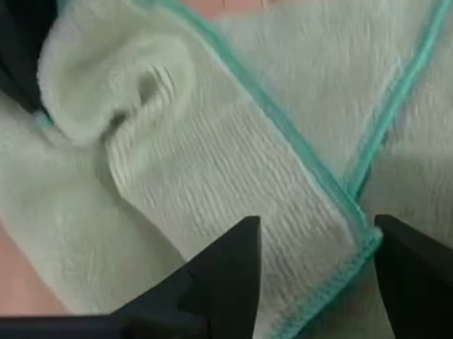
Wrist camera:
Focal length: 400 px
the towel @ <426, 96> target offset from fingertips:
right by 0.041m; up by 0.027m; forward by 0.050m
